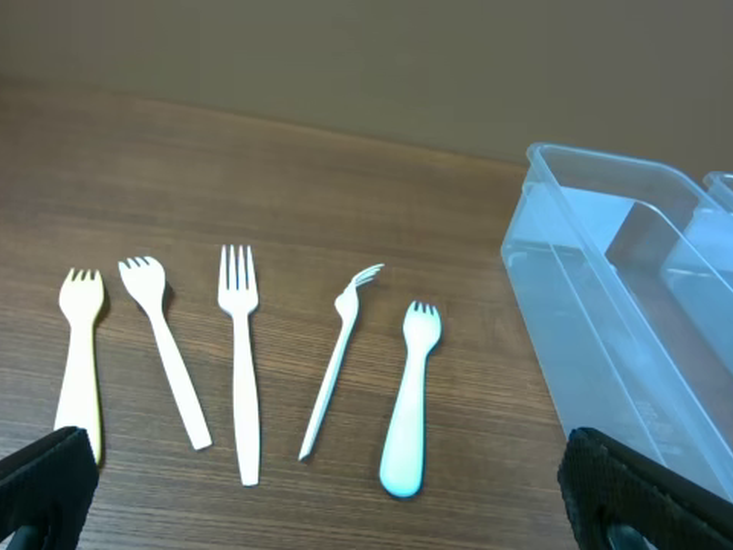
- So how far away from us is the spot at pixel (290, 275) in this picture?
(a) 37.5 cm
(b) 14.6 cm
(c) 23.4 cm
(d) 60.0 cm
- (a)
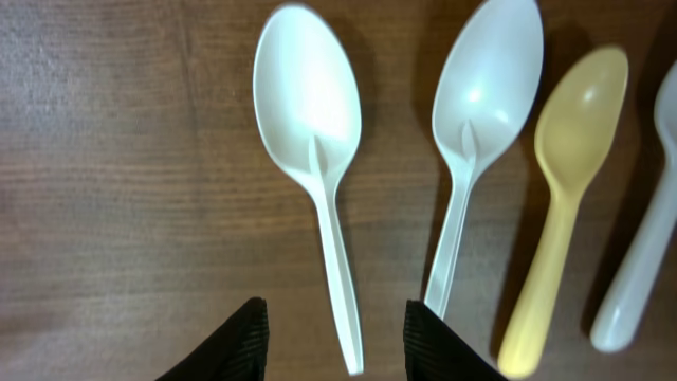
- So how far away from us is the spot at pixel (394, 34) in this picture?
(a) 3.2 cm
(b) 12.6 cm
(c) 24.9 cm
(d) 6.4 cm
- (b)
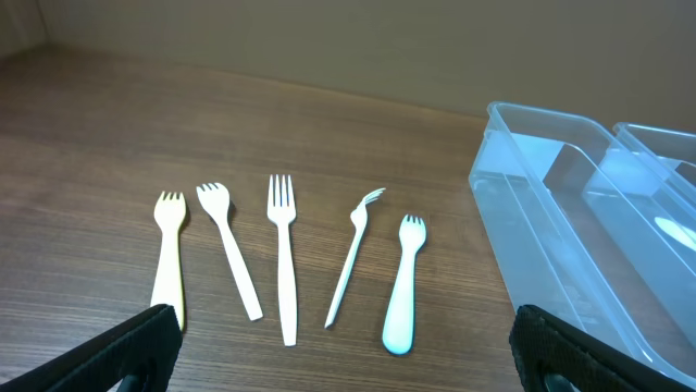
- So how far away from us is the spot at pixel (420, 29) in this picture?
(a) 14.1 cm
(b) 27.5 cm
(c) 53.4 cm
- (c)
